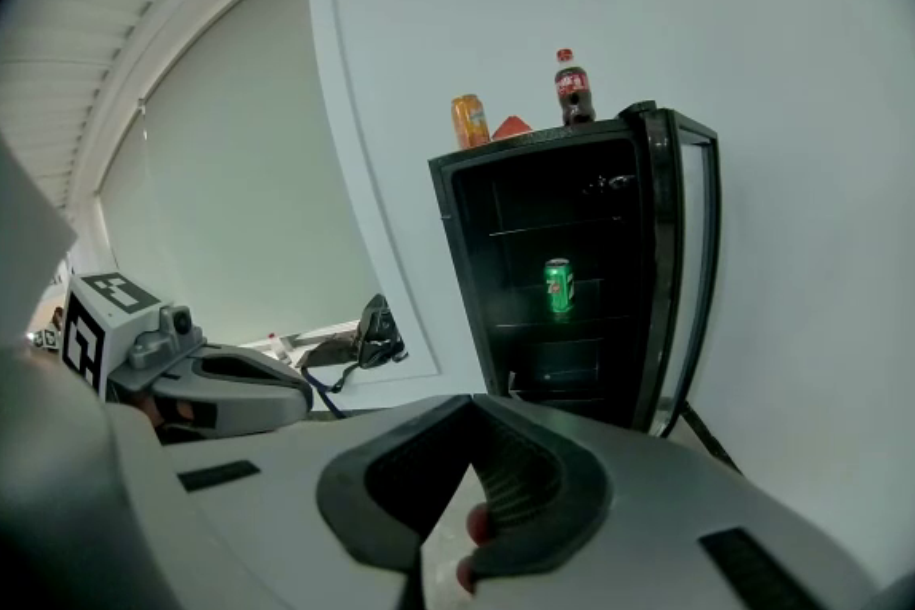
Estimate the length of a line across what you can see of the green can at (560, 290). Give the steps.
Physical size ≈ 12.5 cm
Endpoints: (556, 258), (563, 312)
Apparent size = √((563 − 556)² + (312 − 258)²) = 54 px
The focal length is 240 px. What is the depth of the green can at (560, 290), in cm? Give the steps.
Distance from the camera = focal length × physical size / apparent size = 240 × 12.5 / 54 = 55.6 cm
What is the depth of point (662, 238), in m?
0.32
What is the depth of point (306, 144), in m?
0.72
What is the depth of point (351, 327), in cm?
108.1
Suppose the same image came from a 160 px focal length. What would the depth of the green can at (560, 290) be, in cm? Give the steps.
Distance from the camera = focal length × physical size / apparent size = 160 × 12.5 / 54 = 37.0 cm
